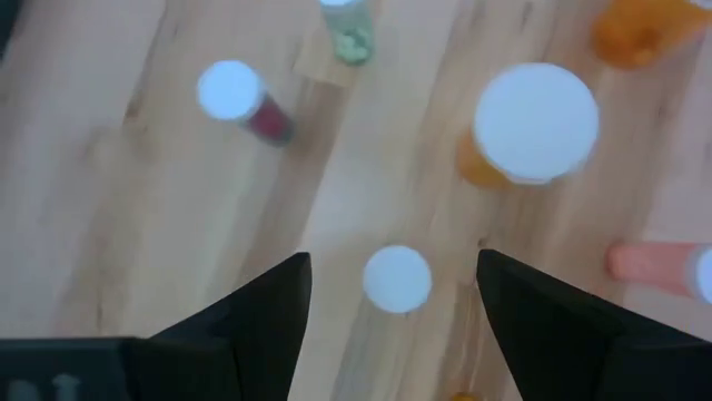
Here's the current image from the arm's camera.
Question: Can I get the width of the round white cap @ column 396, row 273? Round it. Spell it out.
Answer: three centimetres

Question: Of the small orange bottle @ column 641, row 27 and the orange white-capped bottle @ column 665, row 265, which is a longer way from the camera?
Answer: the small orange bottle

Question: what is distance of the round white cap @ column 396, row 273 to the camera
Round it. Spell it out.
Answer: fourteen centimetres

